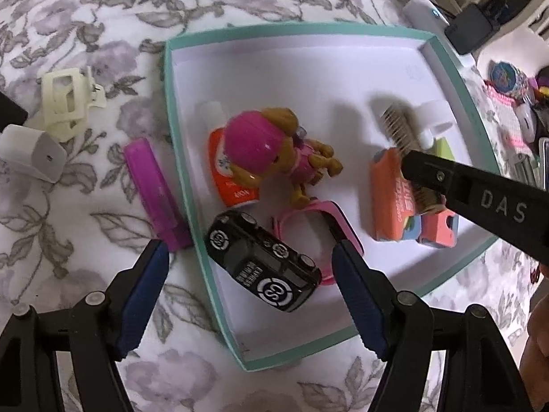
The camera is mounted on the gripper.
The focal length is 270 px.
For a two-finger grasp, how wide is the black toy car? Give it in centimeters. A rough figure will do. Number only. 3
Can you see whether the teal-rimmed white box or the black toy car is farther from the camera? teal-rimmed white box
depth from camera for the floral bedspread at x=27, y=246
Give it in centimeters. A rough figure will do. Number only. 16
